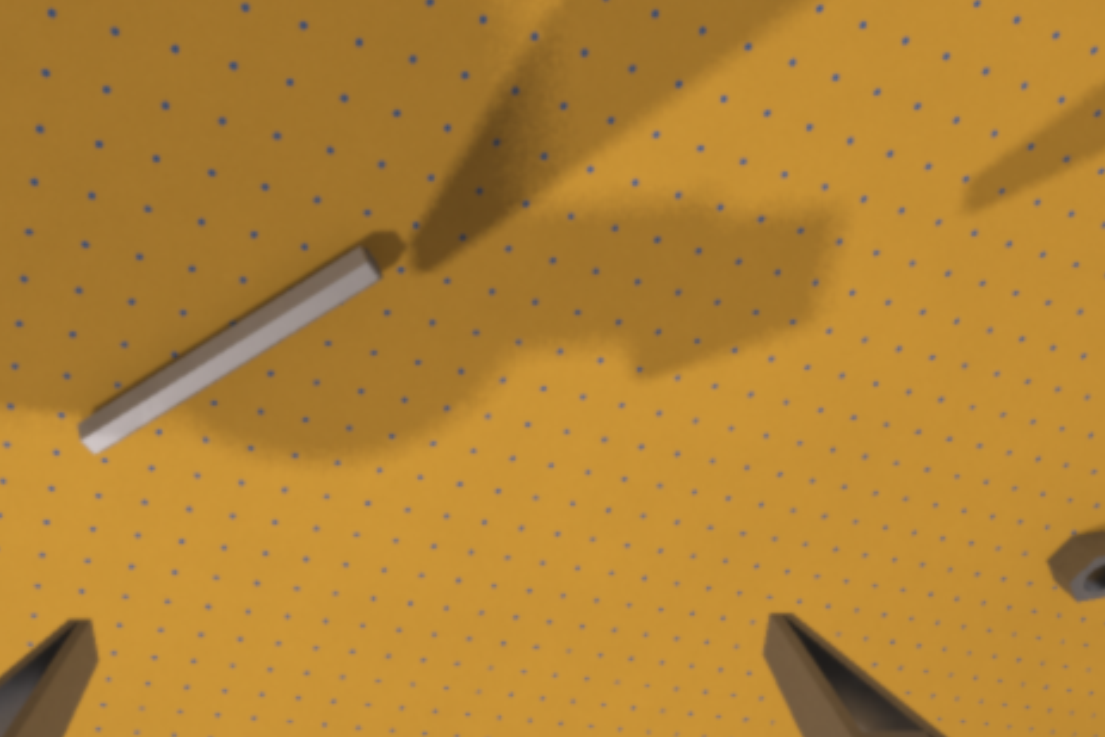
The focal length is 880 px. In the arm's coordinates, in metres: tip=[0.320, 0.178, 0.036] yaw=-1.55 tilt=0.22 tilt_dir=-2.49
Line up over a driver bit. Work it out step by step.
Driver bit: at (230, 349)
Where the gripper would land: (385, 379)
Offset right in the image: about -0.029 m
Offset up in the image: about 0.014 m
Image right, in the arm's axes = (cos(yaw), sin(yaw)) = (cos(-1.55), sin(-1.55)) = (0.021, -1.000)
Image up, in the arm's axes = (-sin(yaw), cos(yaw)) = (1.000, 0.021)
Move = offset right * image right + offset up * image up = -0.029 * (0.021, -1.000) + 0.014 * (1.000, 0.021) = (0.013, 0.029) m
New position = tip + move = (0.320, 0.178) + (0.013, 0.029) = (0.333, 0.207) m
Distance to move = sqrt(0.013^2 + 0.029^2) = 0.032 m
Lined up before moving (within 0.02 m)? 0.032 >= 0.02, so no
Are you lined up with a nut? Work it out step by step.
Nut: at (1091, 566)
Where the gripper would land: (385, 379)
Offset right in the image: about 0.178 m
Offset up in the image: about -0.068 m
Image right, in the arm's axes = (cos(yaw), sin(yaw)) = (cos(-1.55), sin(-1.55)) = (0.021, -1.000)
Image up, in the arm's axes = (-sin(yaw), cos(yaw)) = (1.000, 0.021)
Move = offset right * image right + offset up * image up = 0.178 * (0.021, -1.000) + (-0.068) * (1.000, 0.021) = (-0.064, -0.179) m
New position = tip + move = (0.320, 0.178) + (-0.064, -0.179) = (0.256, -0.001) m
Distance to move = sqrt((-0.064)^2 + (-0.179)^2) = 0.190 m
Lined up (within 0.02 m)? 0.190 >= 0.02, so no
